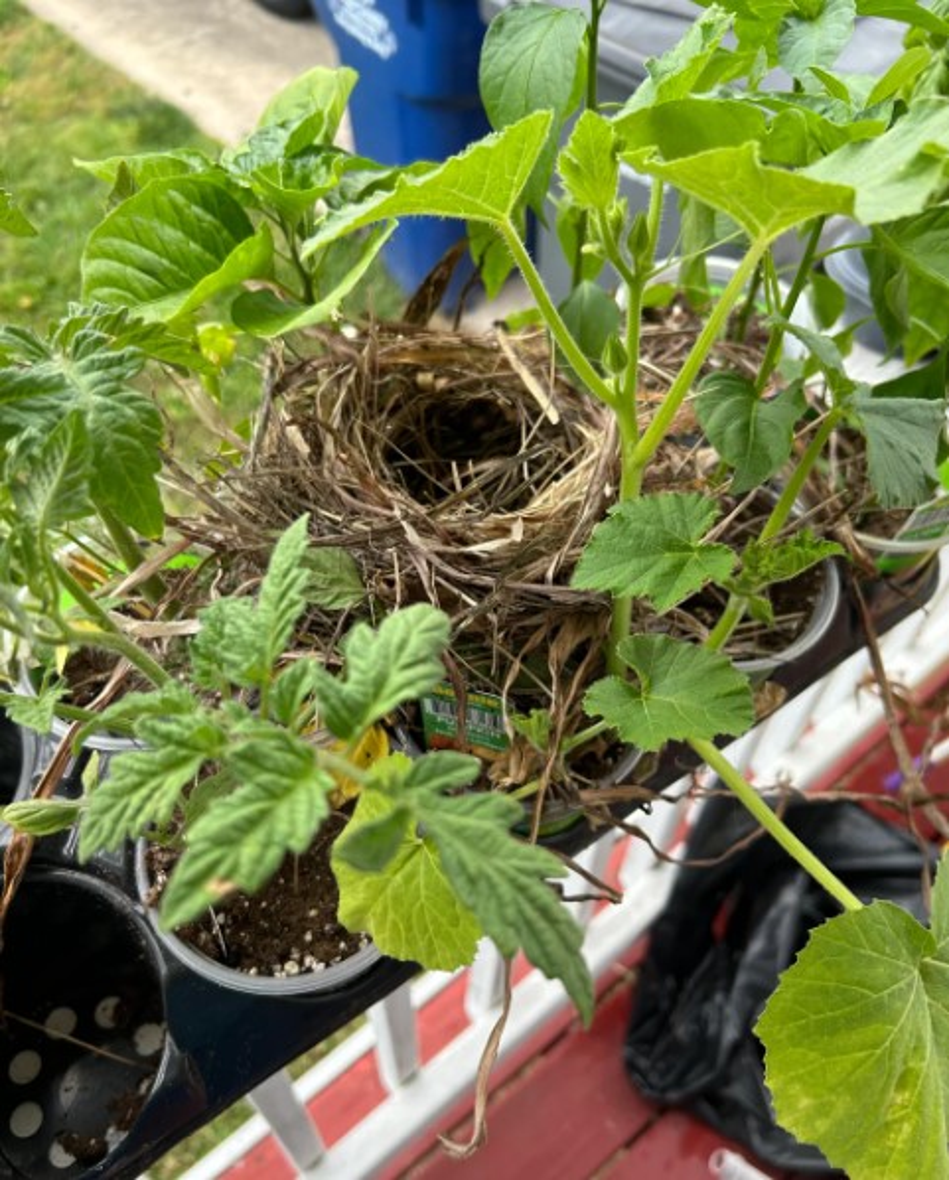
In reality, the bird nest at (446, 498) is 17.0 centimetres wide.
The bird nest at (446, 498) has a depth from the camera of 77.3 centimetres.
